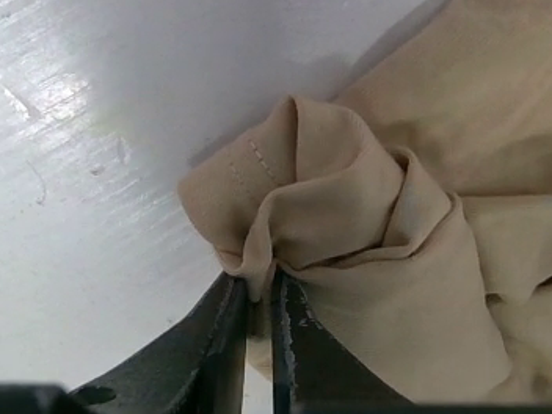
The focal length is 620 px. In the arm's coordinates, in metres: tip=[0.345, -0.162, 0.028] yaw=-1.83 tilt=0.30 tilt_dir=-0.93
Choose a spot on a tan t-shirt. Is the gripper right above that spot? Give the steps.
Tan t-shirt: at (537, 210)
Spot straight below the gripper: (261, 283)
Error right in the picture ≈ 0.076 m
Error up in the picture ≈ 0.007 m
Picture right, in the arm's axes = (cos(yaw), sin(yaw)) = (cos(-1.83), sin(-1.83)) = (-0.256, -0.967)
Picture up, in the arm's axes = (-sin(yaw), cos(yaw)) = (0.967, -0.256)
Move = error right × picture right + error up × picture up = 0.076 × (-0.256, -0.967) + 0.007 × (0.967, -0.256) = (-0.013, -0.075) m
Goal = tip + move = (0.345, -0.162) + (-0.013, -0.075) = (0.332, -0.237) m
Distance to move = √((-0.013)² + (-0.075)²) = 0.076 m
Lined up (within 0.02 m)? 0.076 ≥ 0.02, so no
